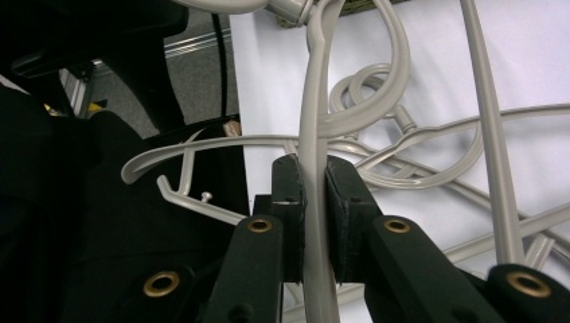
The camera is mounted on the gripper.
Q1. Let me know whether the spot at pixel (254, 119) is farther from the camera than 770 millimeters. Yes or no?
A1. No.

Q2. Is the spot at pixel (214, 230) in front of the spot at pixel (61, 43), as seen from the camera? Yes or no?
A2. Yes.

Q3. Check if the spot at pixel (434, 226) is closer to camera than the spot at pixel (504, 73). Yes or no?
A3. Yes.

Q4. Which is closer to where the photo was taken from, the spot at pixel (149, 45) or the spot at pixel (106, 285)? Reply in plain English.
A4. The spot at pixel (106, 285) is in front.

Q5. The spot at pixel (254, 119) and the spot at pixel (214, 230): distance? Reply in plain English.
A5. I get 126 millimeters.

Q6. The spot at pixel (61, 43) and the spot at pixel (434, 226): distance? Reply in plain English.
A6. About 512 millimeters, straight-line.

